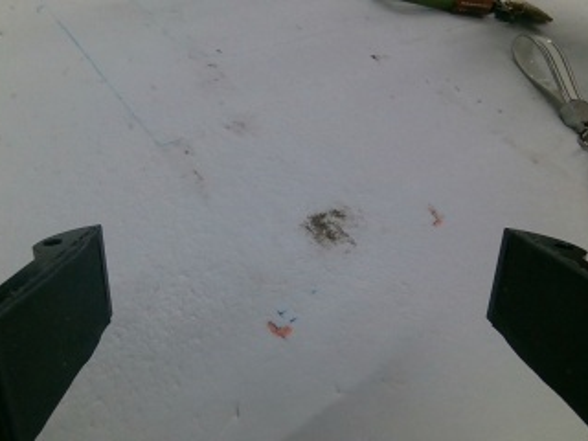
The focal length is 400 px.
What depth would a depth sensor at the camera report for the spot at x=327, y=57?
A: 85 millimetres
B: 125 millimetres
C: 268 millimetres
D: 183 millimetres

C

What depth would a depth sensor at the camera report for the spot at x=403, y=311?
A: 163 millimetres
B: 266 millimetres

A

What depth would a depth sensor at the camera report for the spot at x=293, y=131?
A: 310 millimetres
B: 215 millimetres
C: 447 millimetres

B

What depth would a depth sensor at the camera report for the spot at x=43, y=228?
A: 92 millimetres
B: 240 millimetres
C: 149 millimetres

C

